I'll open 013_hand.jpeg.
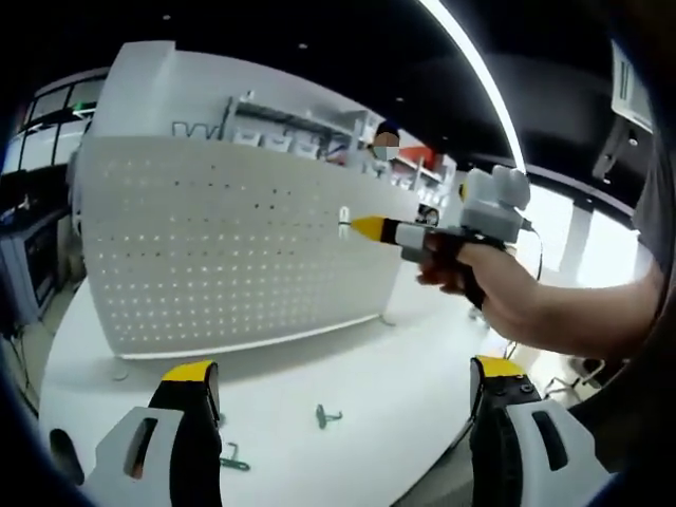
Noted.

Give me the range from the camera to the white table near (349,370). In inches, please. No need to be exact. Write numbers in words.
seventeen inches
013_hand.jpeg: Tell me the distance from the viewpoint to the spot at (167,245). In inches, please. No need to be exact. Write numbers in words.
ten inches
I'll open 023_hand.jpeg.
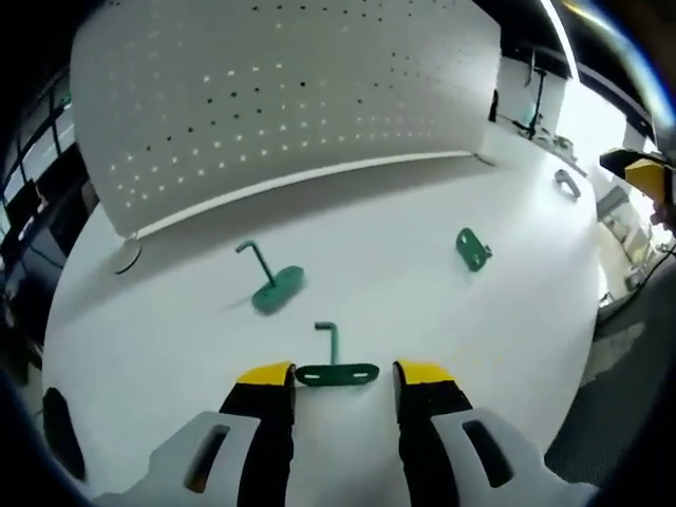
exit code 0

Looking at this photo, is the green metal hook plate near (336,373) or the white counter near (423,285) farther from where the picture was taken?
the white counter
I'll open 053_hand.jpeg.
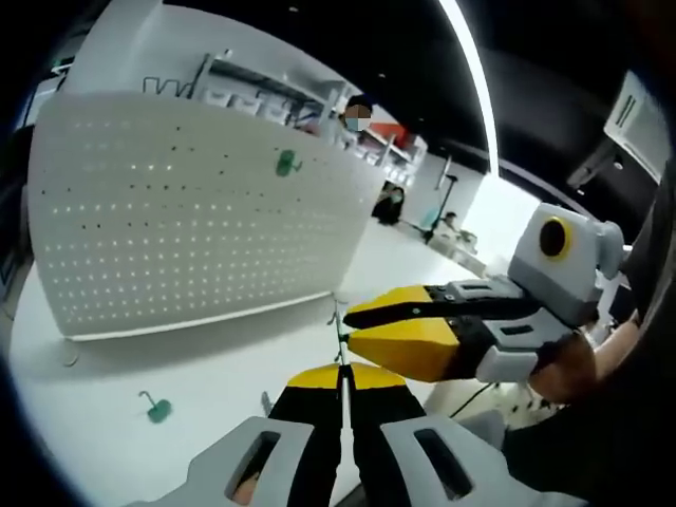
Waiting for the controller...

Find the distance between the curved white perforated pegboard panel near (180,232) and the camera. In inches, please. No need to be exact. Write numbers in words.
ten inches
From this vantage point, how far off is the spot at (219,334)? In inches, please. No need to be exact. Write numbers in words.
fourteen inches
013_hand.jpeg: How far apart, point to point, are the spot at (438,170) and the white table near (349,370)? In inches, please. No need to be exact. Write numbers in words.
one hundred ninety-two inches
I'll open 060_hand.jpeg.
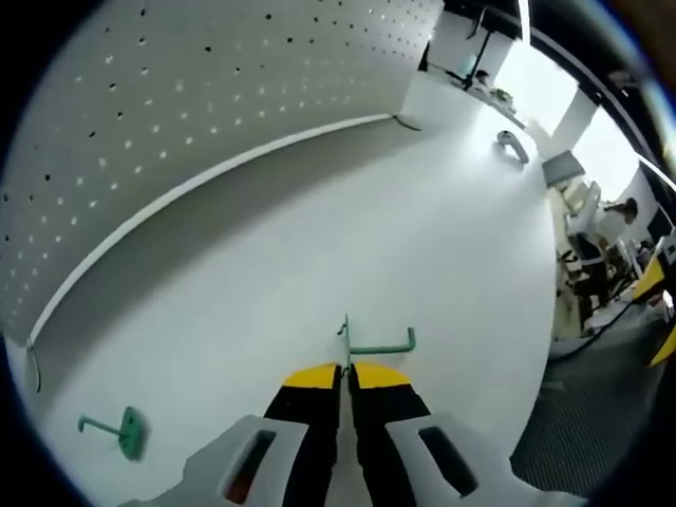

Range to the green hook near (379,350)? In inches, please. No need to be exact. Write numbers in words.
five inches
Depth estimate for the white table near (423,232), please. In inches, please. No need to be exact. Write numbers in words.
eight inches
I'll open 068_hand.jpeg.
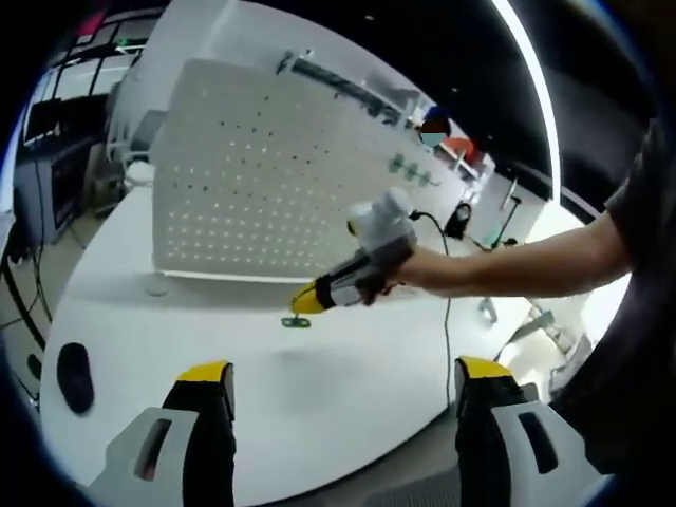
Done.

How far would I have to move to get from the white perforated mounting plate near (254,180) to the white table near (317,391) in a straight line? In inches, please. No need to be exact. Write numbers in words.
thirteen inches
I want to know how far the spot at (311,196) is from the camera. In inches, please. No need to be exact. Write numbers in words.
fifteen inches
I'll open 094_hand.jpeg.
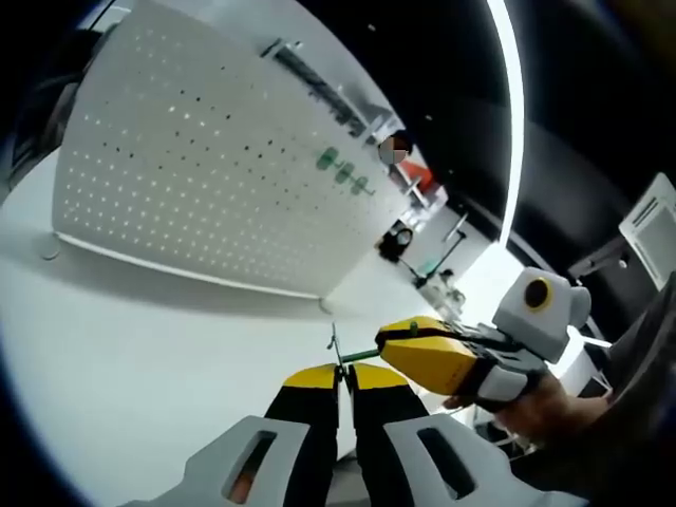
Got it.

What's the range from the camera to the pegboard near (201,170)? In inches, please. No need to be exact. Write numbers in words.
ten inches
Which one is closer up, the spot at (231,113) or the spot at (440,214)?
the spot at (231,113)
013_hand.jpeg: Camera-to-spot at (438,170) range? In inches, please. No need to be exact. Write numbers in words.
one hundred sixty-eight inches
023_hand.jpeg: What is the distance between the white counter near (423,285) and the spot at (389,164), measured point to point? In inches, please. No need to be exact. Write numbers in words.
nine inches
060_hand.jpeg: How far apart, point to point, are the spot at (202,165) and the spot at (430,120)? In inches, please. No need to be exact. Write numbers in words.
eighteen inches
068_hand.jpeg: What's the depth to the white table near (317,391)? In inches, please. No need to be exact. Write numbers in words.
eleven inches
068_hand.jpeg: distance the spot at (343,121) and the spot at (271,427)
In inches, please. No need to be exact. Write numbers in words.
eighteen inches
